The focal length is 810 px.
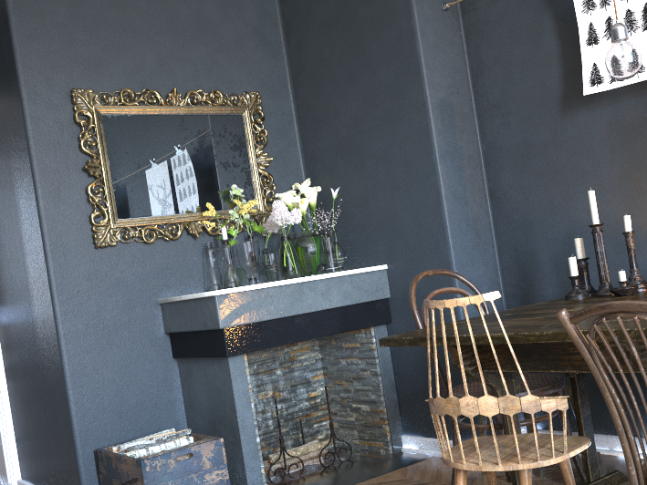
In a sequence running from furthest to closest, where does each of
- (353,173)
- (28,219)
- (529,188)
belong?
1. (353,173)
2. (28,219)
3. (529,188)

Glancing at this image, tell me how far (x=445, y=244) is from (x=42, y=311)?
1.96 meters

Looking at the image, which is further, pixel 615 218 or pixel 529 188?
pixel 529 188

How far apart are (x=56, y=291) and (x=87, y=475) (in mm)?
869

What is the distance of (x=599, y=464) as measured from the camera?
2987 mm

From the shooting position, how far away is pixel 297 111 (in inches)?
184

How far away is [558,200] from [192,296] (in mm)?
1724

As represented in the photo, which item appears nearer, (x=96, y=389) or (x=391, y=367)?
(x=96, y=389)

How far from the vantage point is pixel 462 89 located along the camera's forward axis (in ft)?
12.9

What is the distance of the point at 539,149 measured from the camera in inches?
144

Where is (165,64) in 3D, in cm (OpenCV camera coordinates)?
(-81, -92, 427)

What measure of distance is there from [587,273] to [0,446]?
3.78 metres

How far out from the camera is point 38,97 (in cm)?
388

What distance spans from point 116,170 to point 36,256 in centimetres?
56

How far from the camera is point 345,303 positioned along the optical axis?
3.99 metres

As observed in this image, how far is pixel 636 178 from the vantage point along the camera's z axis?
3.26 metres

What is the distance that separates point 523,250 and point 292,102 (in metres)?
1.67

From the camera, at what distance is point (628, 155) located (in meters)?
3.28

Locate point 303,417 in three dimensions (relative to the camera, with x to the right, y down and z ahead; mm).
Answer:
(-110, 960, 4423)

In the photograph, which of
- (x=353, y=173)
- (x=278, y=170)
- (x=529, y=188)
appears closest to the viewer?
(x=529, y=188)

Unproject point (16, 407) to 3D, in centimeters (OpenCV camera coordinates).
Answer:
(-170, 92, 455)

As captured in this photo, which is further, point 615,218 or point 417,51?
point 417,51

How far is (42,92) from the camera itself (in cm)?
389
